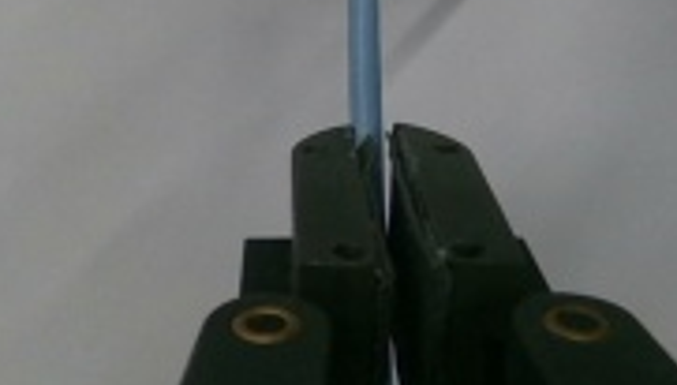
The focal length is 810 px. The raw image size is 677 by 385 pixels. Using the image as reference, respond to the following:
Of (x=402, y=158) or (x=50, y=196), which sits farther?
(x=50, y=196)

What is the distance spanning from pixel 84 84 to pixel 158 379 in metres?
0.060

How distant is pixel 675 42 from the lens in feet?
0.495

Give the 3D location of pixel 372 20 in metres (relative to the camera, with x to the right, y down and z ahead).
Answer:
(0.006, -0.032, 0.150)

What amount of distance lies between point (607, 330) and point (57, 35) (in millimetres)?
129

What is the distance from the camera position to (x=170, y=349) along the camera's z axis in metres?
0.140

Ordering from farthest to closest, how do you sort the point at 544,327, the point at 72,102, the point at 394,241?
the point at 72,102 → the point at 394,241 → the point at 544,327

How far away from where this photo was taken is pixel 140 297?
0.143m

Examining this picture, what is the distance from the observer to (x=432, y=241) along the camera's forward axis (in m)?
0.082

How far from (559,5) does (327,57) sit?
0.045 m

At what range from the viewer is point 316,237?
8.3 centimetres

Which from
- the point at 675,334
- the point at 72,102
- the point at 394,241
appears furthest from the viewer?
the point at 72,102

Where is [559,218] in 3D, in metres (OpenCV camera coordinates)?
(0.038, 0.004, 0.142)

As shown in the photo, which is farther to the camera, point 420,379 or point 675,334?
point 675,334

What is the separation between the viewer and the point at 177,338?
0.141 metres

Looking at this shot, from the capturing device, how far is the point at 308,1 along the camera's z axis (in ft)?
0.524

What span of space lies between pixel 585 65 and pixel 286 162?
5.8cm

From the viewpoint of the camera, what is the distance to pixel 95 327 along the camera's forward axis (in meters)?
0.142

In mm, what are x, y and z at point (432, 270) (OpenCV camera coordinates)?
(9, 7, 79)

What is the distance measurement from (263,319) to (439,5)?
0.326 ft

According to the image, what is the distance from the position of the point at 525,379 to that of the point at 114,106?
0.110 m

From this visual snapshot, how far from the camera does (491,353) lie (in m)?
0.079

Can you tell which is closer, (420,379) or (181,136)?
(420,379)
